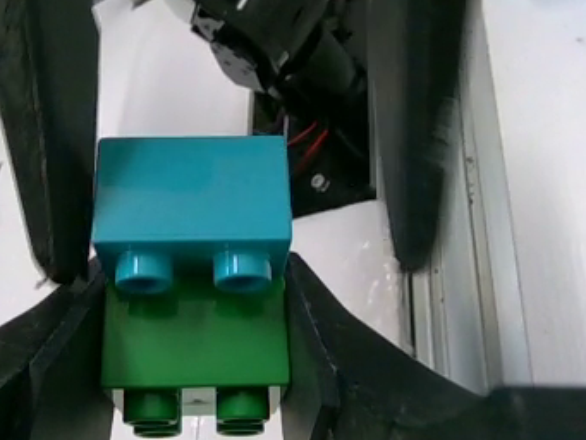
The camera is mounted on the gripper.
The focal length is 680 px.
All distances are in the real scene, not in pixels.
Distance (the spot at pixel 148,305, the spot at pixel 514,296) ... 304 millimeters.
the spot at pixel 215,105 distance from viewpoint ... 602 millimeters.
the spot at pixel 215,105–the spot at pixel 152,162 distance ... 504 millimeters.
the spot at pixel 0,272 vs the spot at pixel 148,305 nearer ... The spot at pixel 148,305.
the spot at pixel 387,299 → the spot at pixel 567,356 length ... 103 millimeters.
greater camera distance (the spot at pixel 567,356, the spot at pixel 387,299) ... The spot at pixel 387,299.
depth of the spot at pixel 514,296 ... 381 millimeters.
the spot at pixel 152,162 depth estimate ... 109 millimeters.
